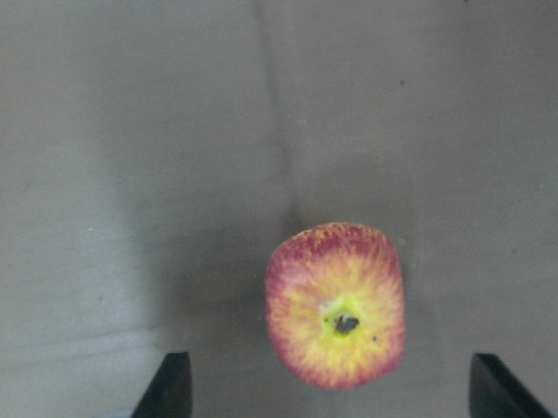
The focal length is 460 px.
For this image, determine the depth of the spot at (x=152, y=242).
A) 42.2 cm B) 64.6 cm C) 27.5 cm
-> C
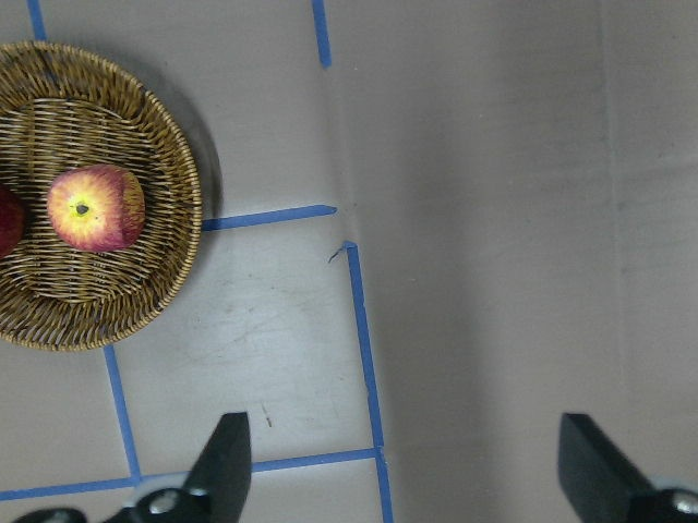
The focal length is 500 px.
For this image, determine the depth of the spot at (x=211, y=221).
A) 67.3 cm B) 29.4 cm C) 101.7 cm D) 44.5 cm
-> D
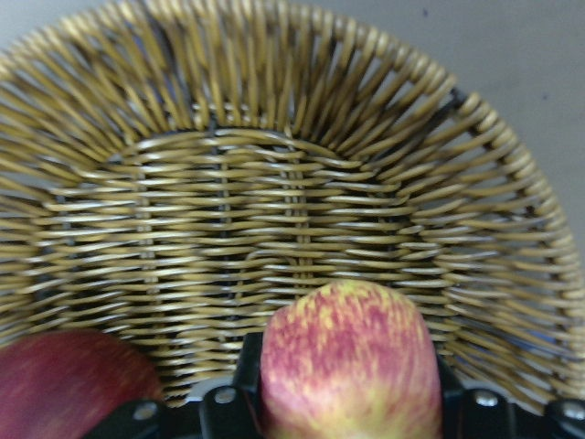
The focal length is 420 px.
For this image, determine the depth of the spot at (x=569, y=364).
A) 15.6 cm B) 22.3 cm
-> A
